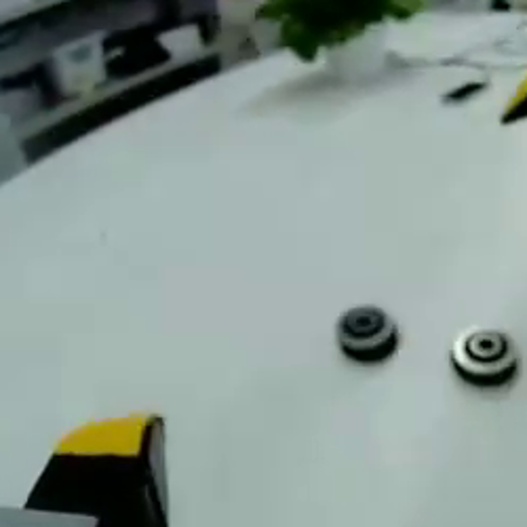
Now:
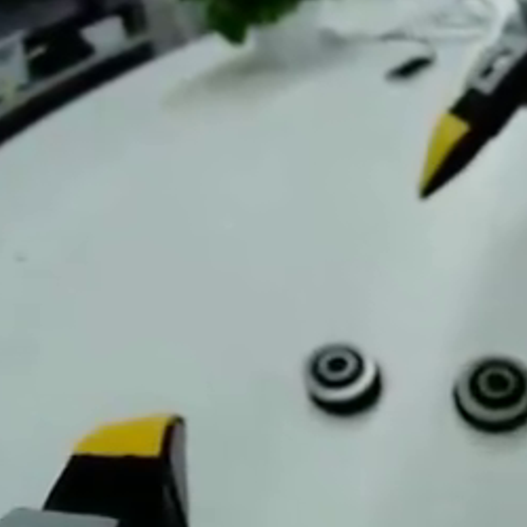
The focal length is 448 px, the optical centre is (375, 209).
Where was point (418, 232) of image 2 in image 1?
[446, 231]
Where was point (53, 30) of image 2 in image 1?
[131, 34]
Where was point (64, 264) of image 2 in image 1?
[145, 240]
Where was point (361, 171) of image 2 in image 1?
[407, 180]
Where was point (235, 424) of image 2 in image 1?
[277, 363]
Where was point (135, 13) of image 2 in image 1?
[211, 23]
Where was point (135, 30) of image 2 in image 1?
[210, 39]
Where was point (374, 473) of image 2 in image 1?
[379, 406]
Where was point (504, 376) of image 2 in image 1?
[492, 340]
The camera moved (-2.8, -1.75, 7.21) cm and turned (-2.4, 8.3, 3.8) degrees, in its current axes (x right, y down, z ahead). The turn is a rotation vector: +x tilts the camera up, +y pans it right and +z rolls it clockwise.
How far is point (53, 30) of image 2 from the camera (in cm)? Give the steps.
In image 1: (131, 34)
Lens distortion: too large to triangulate
Estimated depth ≈ 185.6 cm
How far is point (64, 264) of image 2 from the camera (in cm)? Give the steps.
In image 1: (145, 240)
Lens distortion: too large to triangulate
Estimated depth ≈ 36.8 cm
